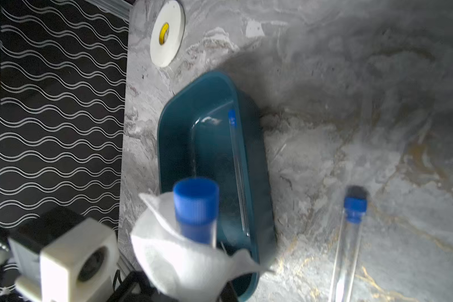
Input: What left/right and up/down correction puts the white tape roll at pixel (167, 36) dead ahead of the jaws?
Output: left: 7.7 centimetres / up: 13.7 centimetres
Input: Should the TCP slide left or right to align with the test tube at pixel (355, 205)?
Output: right
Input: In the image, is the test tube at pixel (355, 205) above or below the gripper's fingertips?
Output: above
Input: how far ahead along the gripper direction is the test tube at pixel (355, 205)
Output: 7.0 centimetres
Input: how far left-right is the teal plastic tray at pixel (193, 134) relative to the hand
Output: left: 1.7 centimetres
